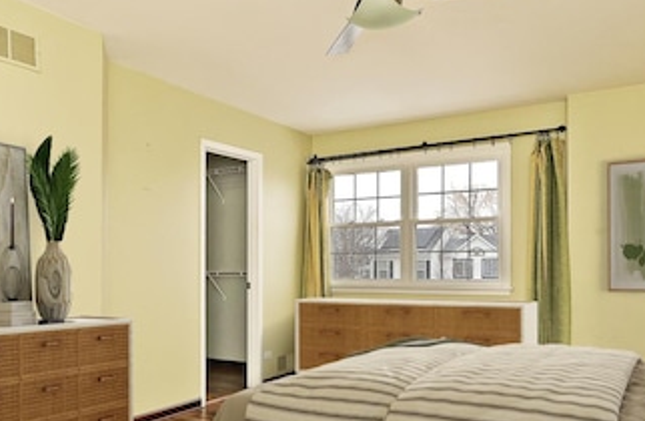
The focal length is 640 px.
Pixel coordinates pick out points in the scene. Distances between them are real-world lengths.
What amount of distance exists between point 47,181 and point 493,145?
3.83 meters

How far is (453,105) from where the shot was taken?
5528mm

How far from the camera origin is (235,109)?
557 cm

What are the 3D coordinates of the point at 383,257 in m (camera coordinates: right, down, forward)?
(0.58, 0.47, 6.13)

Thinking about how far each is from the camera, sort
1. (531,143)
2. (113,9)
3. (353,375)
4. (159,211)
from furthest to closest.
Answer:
(531,143) > (159,211) > (113,9) > (353,375)

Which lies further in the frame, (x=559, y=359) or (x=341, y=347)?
(x=341, y=347)

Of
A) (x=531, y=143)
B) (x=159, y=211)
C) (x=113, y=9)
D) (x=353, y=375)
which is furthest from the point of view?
(x=531, y=143)

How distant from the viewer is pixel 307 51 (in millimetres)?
4187

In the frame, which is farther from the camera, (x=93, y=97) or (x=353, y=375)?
(x=93, y=97)

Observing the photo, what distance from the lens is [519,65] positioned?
4501 mm

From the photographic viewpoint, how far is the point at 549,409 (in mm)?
1794

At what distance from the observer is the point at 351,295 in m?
6.23

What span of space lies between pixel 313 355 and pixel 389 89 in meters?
2.45

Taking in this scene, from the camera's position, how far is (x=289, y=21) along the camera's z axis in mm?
3700

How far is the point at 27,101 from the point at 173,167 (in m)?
1.54

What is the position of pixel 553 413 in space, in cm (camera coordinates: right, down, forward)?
(65, 57, 178)

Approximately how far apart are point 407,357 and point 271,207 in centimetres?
352

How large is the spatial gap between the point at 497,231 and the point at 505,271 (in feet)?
1.16

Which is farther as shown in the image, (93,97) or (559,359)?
(93,97)

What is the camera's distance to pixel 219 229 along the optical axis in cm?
659

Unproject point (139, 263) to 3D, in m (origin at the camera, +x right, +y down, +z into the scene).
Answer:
(-1.31, 0.39, 4.47)

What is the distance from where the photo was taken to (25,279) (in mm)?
3200

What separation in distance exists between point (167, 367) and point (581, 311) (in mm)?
3276
